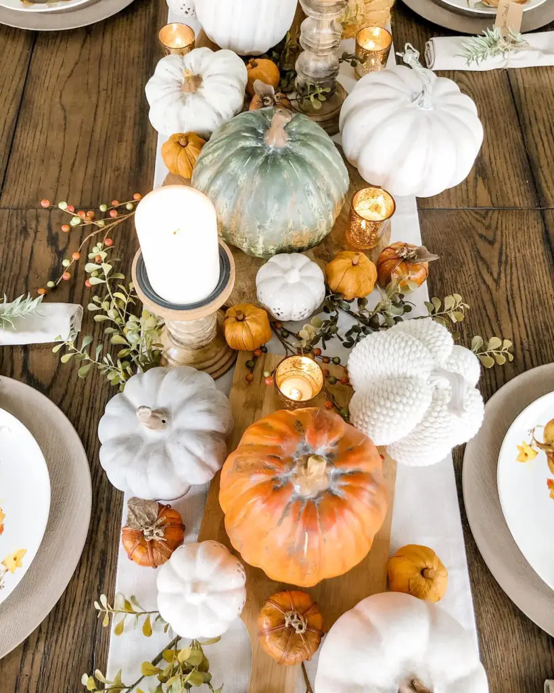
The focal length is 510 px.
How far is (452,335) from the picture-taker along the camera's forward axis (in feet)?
2.93

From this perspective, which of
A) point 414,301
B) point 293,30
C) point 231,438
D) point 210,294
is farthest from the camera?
point 293,30

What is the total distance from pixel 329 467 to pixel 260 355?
27cm

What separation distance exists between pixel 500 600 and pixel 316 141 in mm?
737

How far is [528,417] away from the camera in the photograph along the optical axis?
0.79 m

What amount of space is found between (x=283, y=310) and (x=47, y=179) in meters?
0.65

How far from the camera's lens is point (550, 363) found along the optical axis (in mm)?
894

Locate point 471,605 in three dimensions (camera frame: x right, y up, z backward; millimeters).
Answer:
(271, -361, -712)

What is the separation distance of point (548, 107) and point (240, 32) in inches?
29.1

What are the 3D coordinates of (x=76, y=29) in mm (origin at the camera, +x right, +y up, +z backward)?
(-506, 798, -1285)

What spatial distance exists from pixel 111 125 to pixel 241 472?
36.4 inches

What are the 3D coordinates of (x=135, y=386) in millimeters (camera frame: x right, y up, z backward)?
(-195, -55, -704)

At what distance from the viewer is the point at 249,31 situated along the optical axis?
103 cm

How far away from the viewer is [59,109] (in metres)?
1.18

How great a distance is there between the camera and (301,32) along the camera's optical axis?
99 centimetres

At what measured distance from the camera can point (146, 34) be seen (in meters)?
1.28

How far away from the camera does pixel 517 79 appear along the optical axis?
1242 millimetres

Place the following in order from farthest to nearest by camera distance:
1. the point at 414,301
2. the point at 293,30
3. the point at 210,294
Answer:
1. the point at 293,30
2. the point at 414,301
3. the point at 210,294

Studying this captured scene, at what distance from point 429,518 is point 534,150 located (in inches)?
34.7

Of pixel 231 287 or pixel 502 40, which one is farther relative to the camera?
pixel 502 40

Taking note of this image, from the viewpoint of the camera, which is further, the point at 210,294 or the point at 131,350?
the point at 131,350

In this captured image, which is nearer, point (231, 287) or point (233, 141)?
point (231, 287)

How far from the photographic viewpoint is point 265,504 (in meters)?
0.58
